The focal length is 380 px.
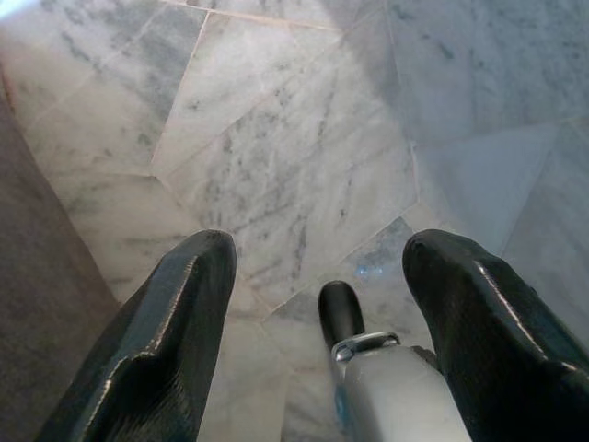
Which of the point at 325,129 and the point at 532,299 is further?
the point at 325,129

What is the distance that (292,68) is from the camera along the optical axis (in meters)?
0.68

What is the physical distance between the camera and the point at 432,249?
0.09m

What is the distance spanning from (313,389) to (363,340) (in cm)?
33.9

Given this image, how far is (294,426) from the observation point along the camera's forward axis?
0.65 m

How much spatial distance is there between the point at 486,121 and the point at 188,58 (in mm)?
547

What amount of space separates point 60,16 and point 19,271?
0.57 metres

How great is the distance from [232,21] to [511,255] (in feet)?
2.12

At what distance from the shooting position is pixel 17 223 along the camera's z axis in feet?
1.46

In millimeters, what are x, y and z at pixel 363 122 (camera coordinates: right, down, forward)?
(115, -172, 666)

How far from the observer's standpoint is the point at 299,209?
26.24 inches

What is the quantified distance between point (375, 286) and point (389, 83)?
0.36 metres

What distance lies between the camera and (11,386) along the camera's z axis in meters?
0.30

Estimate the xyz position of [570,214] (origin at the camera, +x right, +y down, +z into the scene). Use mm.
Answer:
(464, -10, 636)

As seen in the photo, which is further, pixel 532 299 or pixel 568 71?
pixel 568 71

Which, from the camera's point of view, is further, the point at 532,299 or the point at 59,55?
the point at 59,55

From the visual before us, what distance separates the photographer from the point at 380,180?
66.0 centimetres

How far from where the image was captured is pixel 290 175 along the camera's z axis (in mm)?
670

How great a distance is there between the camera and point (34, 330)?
0.36 meters

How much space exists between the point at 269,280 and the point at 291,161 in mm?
215

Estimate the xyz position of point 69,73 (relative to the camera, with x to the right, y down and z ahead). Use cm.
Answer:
(-43.3, -27.8, 70.3)
